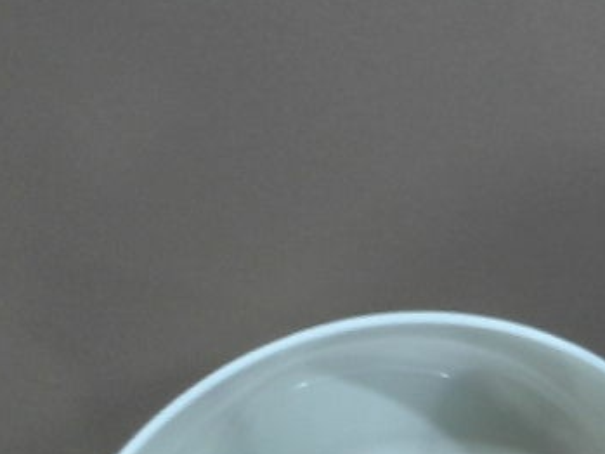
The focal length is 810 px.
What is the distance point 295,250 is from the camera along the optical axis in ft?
0.546

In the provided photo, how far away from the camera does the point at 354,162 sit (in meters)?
0.167

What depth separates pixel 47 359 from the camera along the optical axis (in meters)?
0.166

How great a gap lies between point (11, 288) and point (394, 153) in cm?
8.0

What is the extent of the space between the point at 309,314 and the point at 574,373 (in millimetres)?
57

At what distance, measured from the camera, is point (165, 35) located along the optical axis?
0.166 metres

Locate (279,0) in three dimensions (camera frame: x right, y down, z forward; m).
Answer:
(-0.004, -0.046, 0.167)

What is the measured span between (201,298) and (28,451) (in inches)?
1.76

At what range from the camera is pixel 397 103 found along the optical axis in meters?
0.167

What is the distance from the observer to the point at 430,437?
16.2 centimetres

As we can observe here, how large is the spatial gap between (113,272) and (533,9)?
10.2 centimetres

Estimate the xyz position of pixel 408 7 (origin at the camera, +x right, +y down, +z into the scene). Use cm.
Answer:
(2.2, -4.6, 16.7)

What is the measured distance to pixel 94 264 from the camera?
0.545 feet

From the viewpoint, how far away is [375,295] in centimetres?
16.7

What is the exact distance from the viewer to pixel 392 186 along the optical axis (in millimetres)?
167

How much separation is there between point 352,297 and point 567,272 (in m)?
0.046

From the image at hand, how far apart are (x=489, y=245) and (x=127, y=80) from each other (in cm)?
8.1

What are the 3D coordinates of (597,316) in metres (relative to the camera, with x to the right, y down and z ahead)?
(0.063, 0.019, 0.167)
